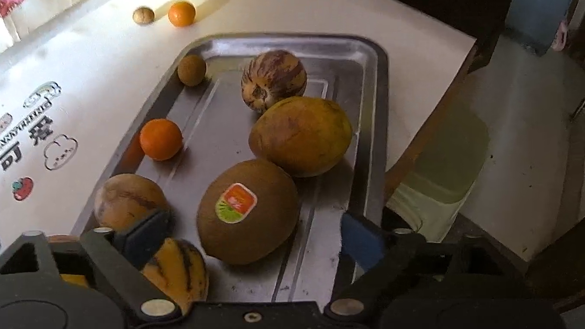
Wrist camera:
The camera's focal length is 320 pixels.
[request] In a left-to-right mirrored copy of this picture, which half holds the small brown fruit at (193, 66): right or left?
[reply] Right
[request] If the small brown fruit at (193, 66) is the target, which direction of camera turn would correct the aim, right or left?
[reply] Left
